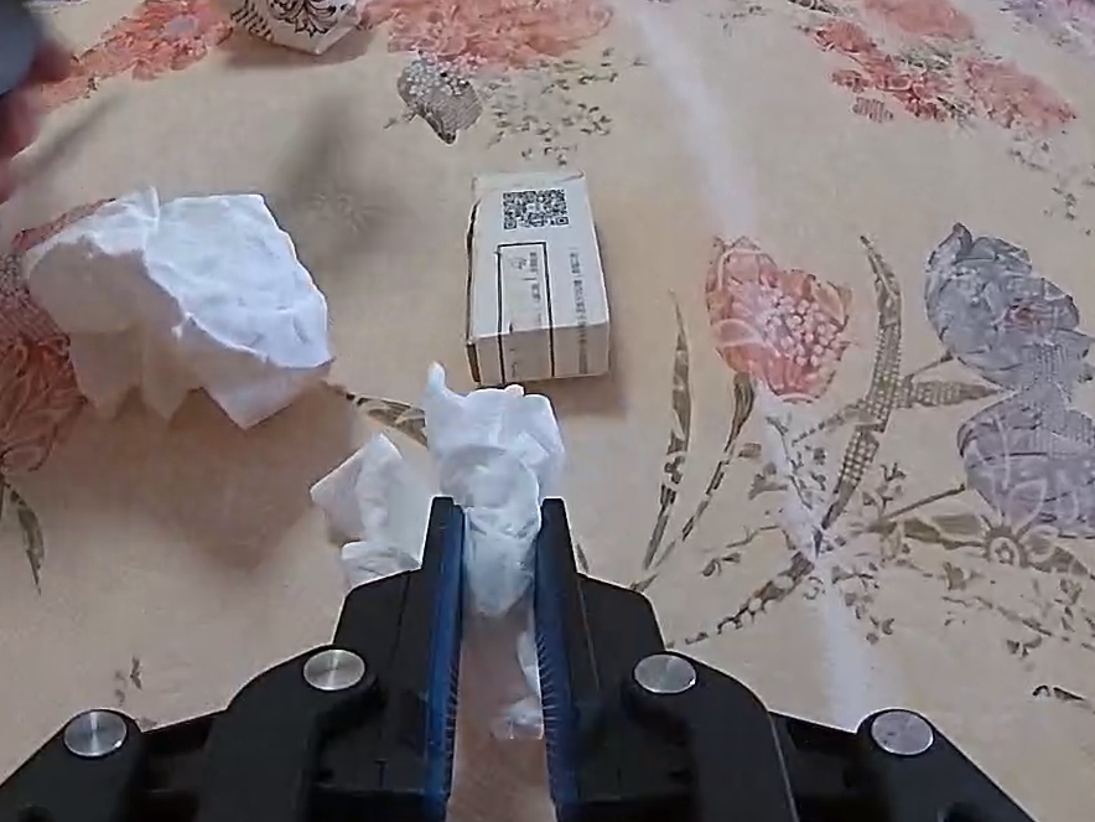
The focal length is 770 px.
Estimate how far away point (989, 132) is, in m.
0.257
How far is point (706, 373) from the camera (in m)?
0.177
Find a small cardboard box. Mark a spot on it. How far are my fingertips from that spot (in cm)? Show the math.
Where the fingertips would meet: at (499, 549), depth ≈ 12.9 cm
Small cardboard box: at (538, 295), depth ≈ 17.4 cm
Ahead = object depth - fingertip depth = 17.4 - 12.9 = 4.5 cm
Right of the fingertips ≈ 0.9 cm
Down from the fingertips ≈ -4.6 cm
Total distance = √(ahead² + right² + down²) = √(4.5² + 0.9² + (-4.6)²) = 6.5 cm
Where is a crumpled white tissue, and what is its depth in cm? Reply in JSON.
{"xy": [494, 463], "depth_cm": 12.0}
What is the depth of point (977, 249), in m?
0.207
